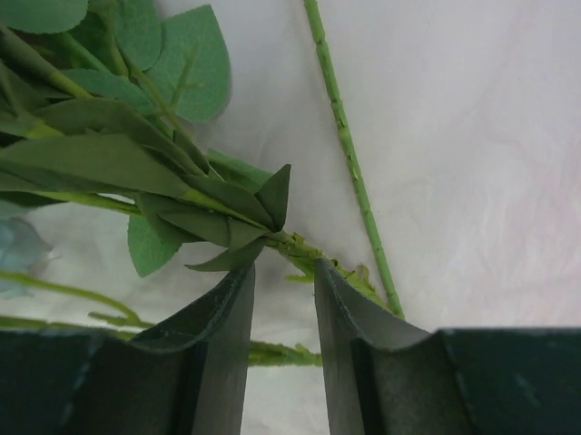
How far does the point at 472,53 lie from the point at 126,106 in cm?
16.0

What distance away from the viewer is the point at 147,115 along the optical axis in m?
0.106

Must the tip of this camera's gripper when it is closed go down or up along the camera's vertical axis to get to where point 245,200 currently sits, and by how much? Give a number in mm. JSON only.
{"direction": "up", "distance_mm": 26}

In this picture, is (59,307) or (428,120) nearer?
(59,307)

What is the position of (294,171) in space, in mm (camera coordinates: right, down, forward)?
(3, -20, 155)

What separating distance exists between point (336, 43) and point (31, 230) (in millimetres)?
134

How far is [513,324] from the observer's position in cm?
24.7

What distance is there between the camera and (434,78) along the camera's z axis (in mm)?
166

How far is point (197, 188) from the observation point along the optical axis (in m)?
0.107

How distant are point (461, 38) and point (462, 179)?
70 millimetres

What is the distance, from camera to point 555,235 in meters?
0.234

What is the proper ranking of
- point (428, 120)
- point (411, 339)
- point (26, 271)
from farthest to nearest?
point (428, 120) → point (26, 271) → point (411, 339)

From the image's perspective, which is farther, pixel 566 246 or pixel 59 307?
pixel 566 246

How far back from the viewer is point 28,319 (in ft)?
0.427

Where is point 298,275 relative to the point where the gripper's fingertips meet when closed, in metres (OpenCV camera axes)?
(0.006, 0.006, 0.018)

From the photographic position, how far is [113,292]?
0.137 m

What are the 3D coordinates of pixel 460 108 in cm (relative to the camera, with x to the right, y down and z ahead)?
(8.6, -5.5, 17.7)

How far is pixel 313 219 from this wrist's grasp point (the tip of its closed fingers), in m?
0.029

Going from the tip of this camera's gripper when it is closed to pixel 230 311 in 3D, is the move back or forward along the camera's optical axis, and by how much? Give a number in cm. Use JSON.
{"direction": "back", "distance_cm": 5.8}

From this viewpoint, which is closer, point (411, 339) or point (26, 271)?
point (411, 339)

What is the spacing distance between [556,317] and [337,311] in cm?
26.3

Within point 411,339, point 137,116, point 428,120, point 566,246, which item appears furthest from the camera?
point 566,246

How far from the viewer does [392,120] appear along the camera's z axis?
0.165m

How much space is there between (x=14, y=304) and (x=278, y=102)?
12.4cm

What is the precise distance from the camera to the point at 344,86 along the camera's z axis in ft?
0.498

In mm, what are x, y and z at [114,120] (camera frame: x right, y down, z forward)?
(-46, -26, 92)

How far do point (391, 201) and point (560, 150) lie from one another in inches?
4.79
